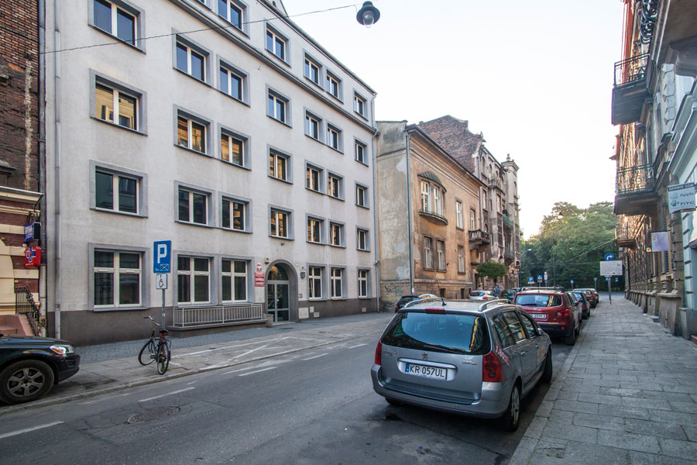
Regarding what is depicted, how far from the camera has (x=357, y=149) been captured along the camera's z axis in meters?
28.4

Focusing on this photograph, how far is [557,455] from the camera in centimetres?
419

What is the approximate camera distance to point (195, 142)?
1731 cm

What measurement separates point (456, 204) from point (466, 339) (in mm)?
34516

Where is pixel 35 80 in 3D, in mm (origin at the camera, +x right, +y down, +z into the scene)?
(-9210, -4451, 12227)

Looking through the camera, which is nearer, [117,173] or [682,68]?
[682,68]

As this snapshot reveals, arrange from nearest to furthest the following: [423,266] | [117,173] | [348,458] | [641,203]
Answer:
[348,458] < [117,173] < [641,203] < [423,266]

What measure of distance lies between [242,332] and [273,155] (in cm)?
918

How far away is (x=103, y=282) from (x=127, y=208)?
2.67 meters

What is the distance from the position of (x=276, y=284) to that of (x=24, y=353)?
45.8 ft

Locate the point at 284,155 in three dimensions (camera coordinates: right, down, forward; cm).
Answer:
(-331, -400, 2156)

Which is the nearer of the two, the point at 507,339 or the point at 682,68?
the point at 507,339

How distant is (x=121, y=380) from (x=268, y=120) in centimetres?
1498

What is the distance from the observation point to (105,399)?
23.1ft

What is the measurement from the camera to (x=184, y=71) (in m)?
16.9

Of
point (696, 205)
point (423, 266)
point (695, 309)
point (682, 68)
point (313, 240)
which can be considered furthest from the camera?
point (423, 266)

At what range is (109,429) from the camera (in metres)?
5.25

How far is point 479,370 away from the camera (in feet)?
15.3

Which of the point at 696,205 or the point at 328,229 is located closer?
the point at 696,205

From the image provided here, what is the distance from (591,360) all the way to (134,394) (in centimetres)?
942

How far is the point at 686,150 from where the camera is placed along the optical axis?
10.3 meters

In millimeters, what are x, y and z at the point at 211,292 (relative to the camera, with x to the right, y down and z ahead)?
(-5609, 2449, 16969)

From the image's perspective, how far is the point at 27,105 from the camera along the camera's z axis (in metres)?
12.0
